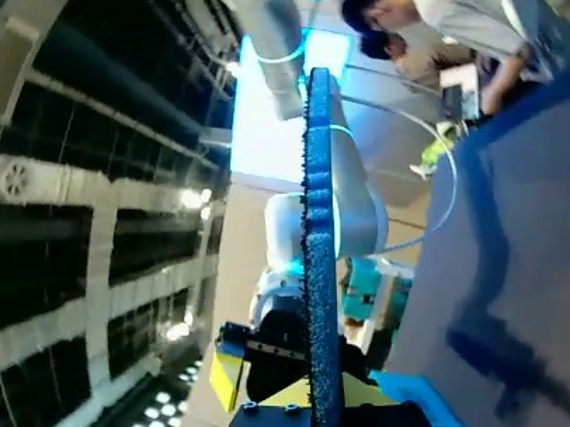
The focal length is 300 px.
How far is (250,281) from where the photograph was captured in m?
2.452

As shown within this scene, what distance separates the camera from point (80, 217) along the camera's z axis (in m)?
3.326

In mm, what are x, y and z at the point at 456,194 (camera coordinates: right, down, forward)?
(456, -65, 704)

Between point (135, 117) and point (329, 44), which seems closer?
point (329, 44)

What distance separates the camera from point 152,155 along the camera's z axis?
14.565 feet

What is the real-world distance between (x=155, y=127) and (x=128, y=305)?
9.531ft

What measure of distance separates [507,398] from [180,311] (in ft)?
20.457

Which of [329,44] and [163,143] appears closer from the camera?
[329,44]

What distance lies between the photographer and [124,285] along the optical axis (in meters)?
4.243

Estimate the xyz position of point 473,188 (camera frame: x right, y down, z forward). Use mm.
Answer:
(442, -74, 605)

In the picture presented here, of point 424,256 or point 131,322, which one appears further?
point 131,322

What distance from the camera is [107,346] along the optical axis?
152.92 inches

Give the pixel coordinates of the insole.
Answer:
[322,297]

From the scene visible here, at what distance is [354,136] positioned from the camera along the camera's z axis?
206.7cm

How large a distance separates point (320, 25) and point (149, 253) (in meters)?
4.455

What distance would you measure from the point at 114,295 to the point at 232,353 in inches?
190.56

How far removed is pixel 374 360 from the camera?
1.674m

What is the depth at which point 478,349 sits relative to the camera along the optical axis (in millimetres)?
406
